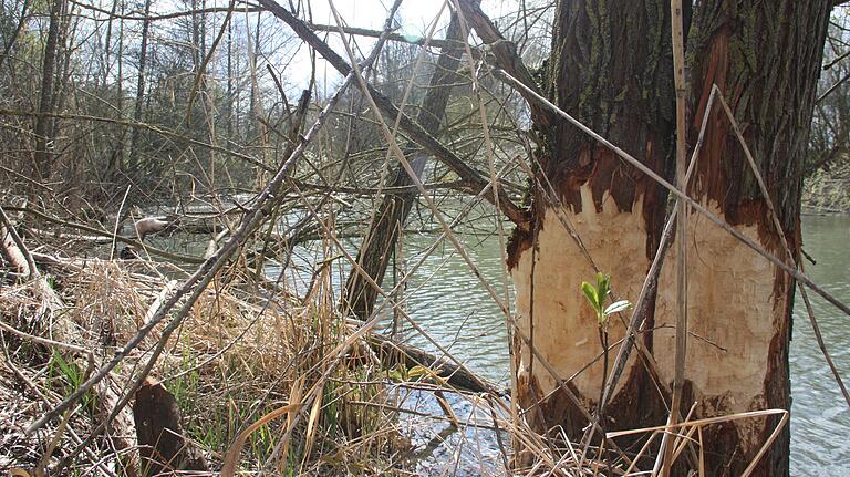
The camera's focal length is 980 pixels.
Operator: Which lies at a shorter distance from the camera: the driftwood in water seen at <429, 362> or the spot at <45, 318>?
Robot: spot at <45, 318>
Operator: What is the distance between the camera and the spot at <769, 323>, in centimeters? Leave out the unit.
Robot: 255.0
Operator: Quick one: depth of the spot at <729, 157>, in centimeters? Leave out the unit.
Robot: 247.8
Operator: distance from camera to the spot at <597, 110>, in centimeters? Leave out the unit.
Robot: 258.2
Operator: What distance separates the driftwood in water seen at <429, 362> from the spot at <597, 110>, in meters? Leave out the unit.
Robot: 1.622
